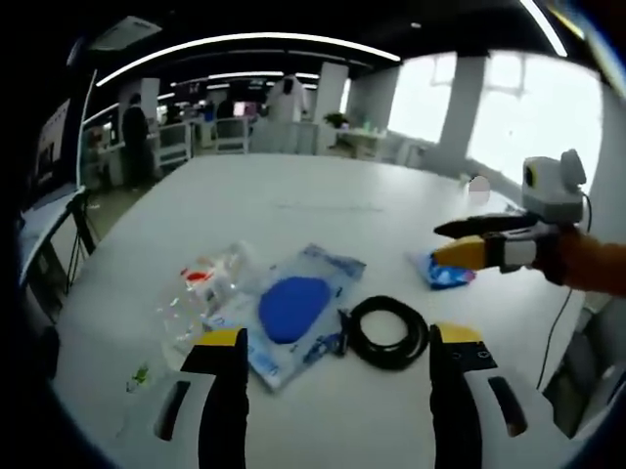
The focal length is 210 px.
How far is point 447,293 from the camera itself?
12.44 inches

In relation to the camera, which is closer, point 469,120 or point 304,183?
point 304,183

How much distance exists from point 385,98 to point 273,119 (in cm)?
313.9

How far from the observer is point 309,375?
18.5 centimetres

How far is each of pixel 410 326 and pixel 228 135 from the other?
9.264 ft

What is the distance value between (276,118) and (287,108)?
0.182 meters

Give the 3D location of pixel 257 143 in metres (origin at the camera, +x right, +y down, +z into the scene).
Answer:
(-0.482, -0.625, 1.159)

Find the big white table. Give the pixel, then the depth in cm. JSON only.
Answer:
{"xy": [293, 210], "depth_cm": 47.5}

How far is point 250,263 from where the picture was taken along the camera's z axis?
11.57 inches

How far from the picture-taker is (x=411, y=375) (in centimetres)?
19.4

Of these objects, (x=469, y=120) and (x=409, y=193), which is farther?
(x=469, y=120)

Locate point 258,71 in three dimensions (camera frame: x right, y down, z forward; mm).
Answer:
(-2018, -4580, 3952)

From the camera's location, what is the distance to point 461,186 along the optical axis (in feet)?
3.607

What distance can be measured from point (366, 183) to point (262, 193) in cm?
37.8

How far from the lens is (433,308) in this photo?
0.938 feet

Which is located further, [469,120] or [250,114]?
[250,114]

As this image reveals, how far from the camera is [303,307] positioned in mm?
246

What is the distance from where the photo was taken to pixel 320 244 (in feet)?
1.243
